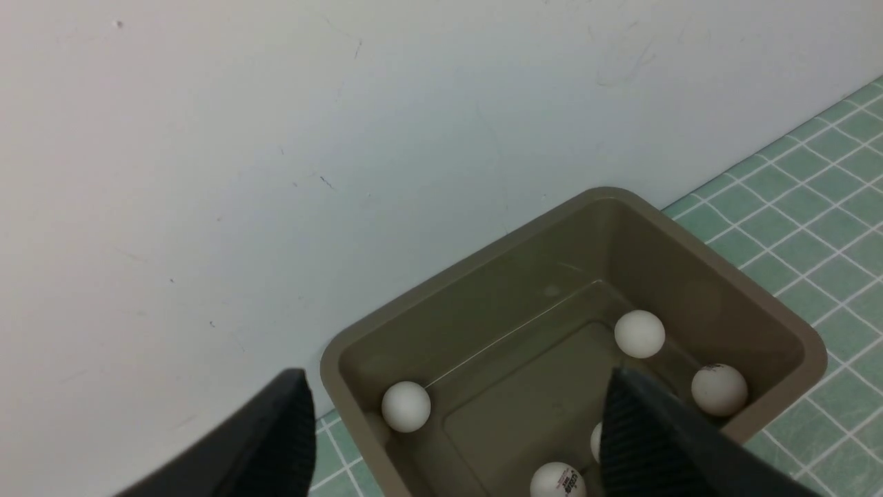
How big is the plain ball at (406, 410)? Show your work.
Actual size ~ 4.1 cm
Edges: (406, 381), (406, 432)
Size in pixels = 432 - 381 = 51 px
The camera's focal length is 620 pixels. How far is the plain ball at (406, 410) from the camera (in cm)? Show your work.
Depth = focal length * actual size / size in pixels = 620 * 4.1 / 51 = 49.8 cm
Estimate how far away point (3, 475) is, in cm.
42.1
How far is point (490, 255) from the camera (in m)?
0.520
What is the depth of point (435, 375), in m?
0.560
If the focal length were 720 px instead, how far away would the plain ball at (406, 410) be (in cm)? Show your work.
Depth = focal length * actual size / size in pixels = 720 * 4.1 / 51 = 57.9 cm
